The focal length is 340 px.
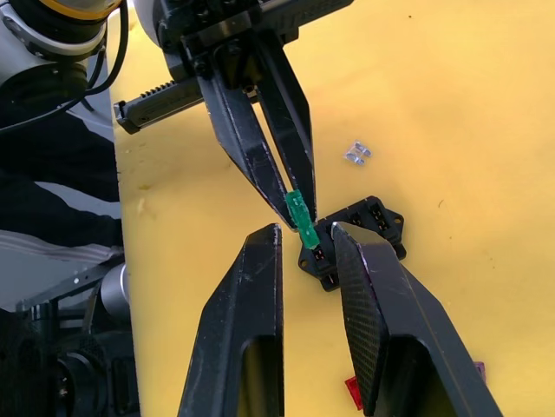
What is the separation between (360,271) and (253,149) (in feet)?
0.186

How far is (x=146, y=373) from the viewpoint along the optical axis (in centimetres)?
26.5

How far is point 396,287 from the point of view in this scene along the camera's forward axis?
6.7cm

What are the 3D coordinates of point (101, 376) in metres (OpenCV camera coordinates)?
(-0.181, 0.175, 0.346)

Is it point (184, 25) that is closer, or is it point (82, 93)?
point (184, 25)

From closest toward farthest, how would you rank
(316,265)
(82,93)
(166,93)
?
(166,93) < (316,265) < (82,93)

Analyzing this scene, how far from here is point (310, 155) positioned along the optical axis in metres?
0.113

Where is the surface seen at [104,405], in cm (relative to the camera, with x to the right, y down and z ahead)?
(-17.2, 19.8, 33.3)

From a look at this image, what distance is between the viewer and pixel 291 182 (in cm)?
11.0

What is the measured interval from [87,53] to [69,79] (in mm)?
29

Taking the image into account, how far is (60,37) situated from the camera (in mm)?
224

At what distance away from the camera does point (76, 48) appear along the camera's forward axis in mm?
236

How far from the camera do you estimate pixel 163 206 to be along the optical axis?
31.5 centimetres

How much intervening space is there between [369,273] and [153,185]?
0.964 feet

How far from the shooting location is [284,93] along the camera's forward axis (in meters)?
0.121

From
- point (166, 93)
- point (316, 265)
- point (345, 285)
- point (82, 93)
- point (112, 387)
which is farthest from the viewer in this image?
point (112, 387)

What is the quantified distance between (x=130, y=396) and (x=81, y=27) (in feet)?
1.131

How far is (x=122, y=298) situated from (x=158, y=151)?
19.9cm

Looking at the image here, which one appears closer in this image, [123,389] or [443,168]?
[443,168]

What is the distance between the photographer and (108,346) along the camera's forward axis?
1.232 ft

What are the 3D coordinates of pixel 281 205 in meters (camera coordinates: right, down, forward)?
(0.001, 0.000, 0.108)
